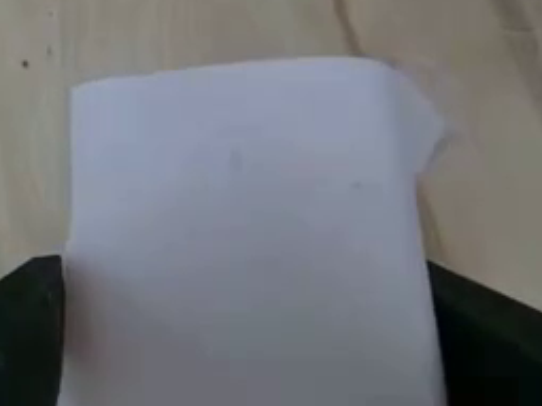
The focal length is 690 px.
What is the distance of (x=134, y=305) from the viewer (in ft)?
0.32

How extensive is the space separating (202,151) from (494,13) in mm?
157

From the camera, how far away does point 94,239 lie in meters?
0.10

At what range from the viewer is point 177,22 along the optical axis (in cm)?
23.0

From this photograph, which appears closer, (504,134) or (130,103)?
(130,103)

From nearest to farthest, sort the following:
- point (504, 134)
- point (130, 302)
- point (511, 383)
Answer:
point (511, 383)
point (130, 302)
point (504, 134)

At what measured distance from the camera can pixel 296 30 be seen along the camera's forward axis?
22.8cm

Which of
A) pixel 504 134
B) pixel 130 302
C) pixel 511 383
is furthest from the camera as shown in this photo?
pixel 504 134

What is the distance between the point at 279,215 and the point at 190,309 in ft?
0.06

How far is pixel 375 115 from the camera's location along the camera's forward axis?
109mm

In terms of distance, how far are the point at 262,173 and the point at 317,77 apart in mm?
20

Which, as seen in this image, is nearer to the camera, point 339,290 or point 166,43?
point 339,290

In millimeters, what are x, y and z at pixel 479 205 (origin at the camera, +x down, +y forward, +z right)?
(0, 206, 57)

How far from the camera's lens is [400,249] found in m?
0.10

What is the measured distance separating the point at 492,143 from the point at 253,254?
0.438 feet

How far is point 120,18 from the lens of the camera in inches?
9.11

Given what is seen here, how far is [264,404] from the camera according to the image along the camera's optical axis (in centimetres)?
9.4

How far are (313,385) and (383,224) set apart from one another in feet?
0.08

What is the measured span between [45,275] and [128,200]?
17 millimetres

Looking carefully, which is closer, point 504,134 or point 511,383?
point 511,383

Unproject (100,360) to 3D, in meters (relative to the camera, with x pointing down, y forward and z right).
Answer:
(0.022, 0.097, -0.024)

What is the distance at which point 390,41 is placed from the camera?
0.23 m

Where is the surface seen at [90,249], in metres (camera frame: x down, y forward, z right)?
(0.007, 0.101, -0.027)
